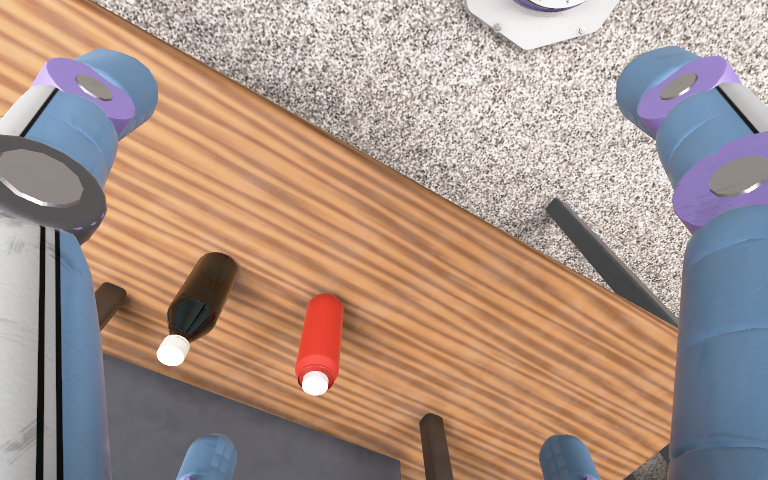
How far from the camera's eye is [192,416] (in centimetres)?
78.8

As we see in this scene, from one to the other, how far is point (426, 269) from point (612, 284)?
0.69 metres

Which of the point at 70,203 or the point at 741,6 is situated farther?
the point at 741,6

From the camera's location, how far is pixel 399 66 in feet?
4.57

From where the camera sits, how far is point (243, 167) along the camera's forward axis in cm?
64.7

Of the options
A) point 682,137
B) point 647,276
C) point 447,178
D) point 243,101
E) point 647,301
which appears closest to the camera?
point 682,137

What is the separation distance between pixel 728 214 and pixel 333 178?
0.61 meters

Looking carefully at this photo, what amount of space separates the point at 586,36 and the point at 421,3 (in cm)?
50.8

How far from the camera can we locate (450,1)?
131.4 cm

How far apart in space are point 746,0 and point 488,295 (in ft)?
4.34

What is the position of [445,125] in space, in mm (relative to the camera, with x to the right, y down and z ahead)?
(200, -372, 1482)

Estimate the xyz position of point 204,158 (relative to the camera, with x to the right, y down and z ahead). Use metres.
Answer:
(-0.252, -0.114, 0.639)

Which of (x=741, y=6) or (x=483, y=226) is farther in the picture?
(x=741, y=6)

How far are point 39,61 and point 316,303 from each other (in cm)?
48.3

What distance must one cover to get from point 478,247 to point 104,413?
685mm

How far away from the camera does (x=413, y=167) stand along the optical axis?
1.54 m

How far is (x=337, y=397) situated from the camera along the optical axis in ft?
2.83

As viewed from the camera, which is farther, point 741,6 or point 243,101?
point 741,6

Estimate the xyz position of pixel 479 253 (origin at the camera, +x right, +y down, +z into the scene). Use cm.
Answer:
(15.2, 2.2, 72.6)

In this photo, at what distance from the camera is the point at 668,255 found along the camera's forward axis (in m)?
1.74

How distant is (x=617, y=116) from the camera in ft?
4.88

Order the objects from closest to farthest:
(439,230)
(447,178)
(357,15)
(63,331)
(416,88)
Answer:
(63,331) → (439,230) → (357,15) → (416,88) → (447,178)

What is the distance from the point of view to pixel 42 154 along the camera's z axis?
0.08 metres
